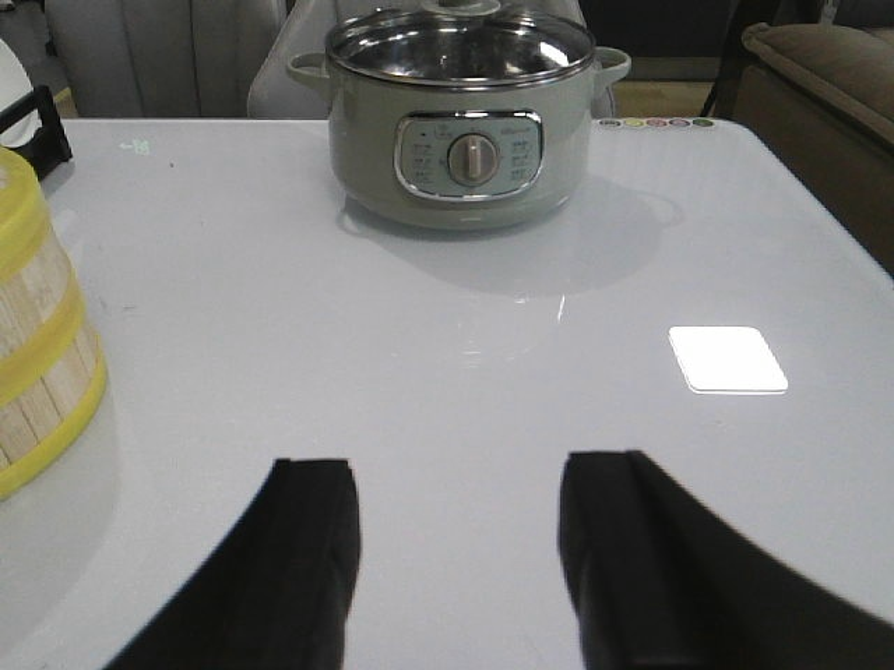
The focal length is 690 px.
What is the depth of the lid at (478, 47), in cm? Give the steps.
Physical size ≈ 23.3 cm
Edges: (327, 52), (594, 44)
Size in the image = √((594 − 327)² + (52 − 44)²) = 267 px
Distance from the camera = focal length × physical size ÷ size in the image = 690 × 23.3 ÷ 267 = 60.2 cm
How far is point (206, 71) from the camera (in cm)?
143.4
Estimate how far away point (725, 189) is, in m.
0.70
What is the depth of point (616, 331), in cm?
50.6
